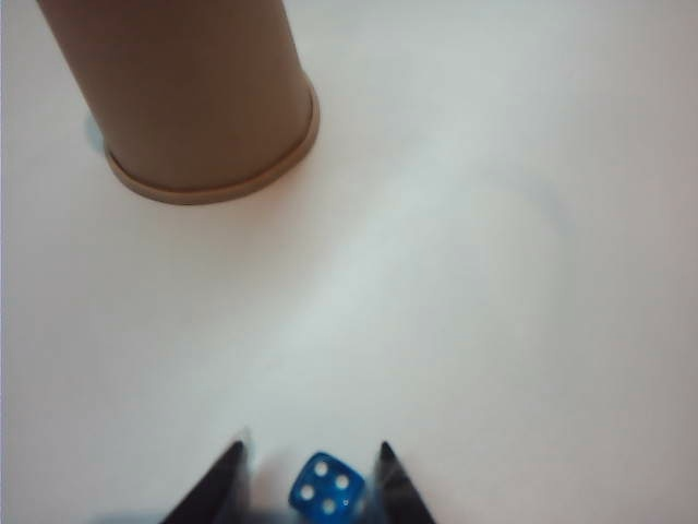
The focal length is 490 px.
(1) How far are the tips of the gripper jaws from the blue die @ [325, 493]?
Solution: That's about 0.7cm.
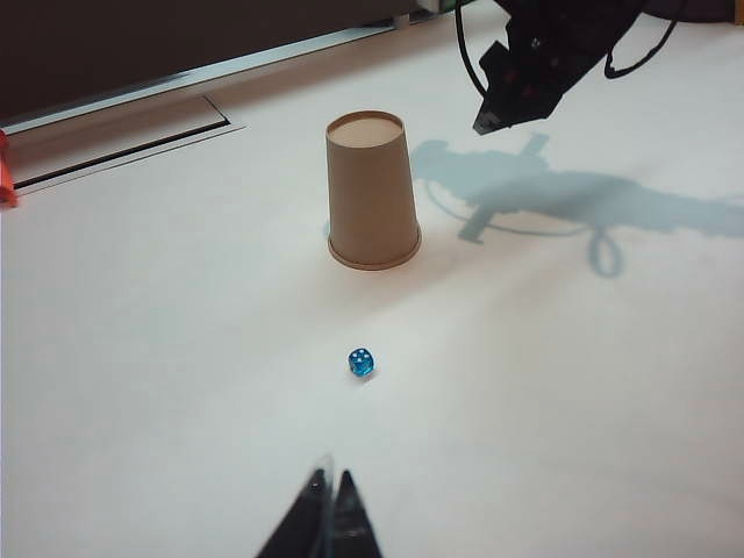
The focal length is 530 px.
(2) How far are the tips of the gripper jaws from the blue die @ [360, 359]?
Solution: That's about 21.6cm.
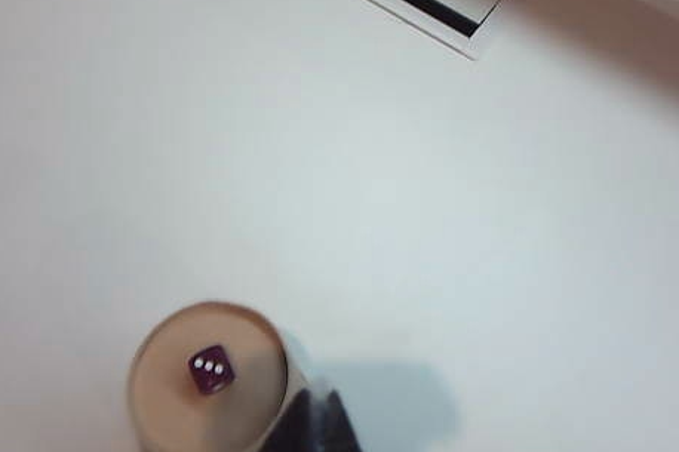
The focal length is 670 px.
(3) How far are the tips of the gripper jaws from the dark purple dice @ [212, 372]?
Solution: That's about 13.9cm.
